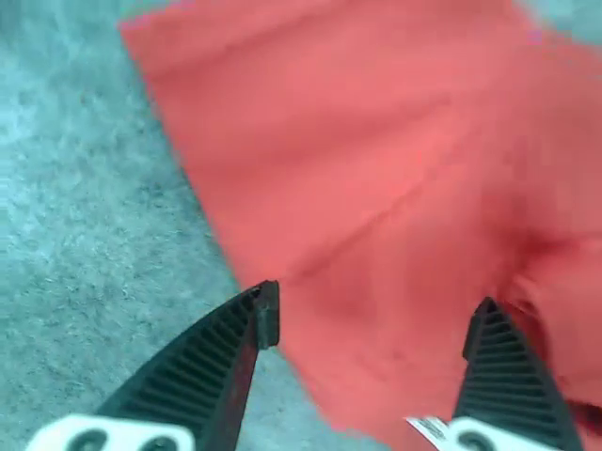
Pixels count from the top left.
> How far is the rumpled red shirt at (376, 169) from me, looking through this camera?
The rumpled red shirt at (376, 169) sits about 6.0 inches away.
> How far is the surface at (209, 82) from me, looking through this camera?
The surface at (209, 82) sits about 5.5 inches away.
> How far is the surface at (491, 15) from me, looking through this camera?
The surface at (491, 15) sits about 5.2 inches away.
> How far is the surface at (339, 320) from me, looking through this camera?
The surface at (339, 320) sits about 6.5 inches away.
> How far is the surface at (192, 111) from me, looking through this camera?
The surface at (192, 111) sits about 5.6 inches away.
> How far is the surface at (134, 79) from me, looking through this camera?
The surface at (134, 79) sits about 5.5 inches away.
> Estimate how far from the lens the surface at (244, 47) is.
About 5.3 inches.
